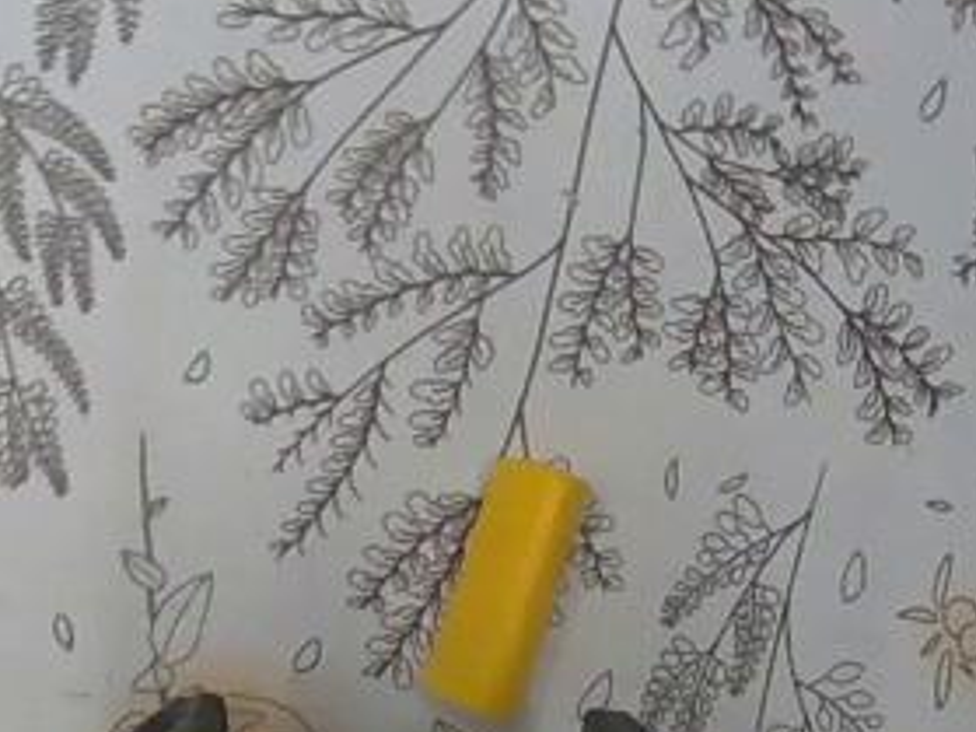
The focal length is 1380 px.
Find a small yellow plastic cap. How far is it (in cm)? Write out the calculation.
Position in the image: (491, 635)
Edges: (466, 710), (546, 467)
Span in the image = sqrt((546 - 466)**2 + (710 - 467)**2) = 256 px
True span ~ 3.0 cm
Depth = focal length * true span / span in the image = 1380 * 3.0 / 256 = 16.2 cm
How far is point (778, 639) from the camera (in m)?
0.176
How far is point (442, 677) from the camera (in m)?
0.164
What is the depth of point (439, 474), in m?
0.170
